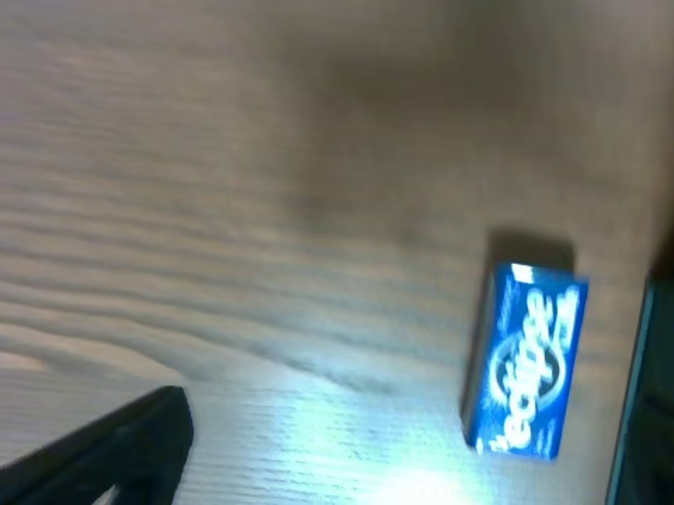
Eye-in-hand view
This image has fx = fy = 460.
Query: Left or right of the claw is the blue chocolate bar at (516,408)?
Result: Right, judging by the image.
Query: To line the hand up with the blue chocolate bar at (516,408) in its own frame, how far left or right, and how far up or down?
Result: It's 1.8 inches to the right and 2.6 inches down in the gripper's frame.
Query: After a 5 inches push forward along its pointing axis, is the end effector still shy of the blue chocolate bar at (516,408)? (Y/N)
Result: N
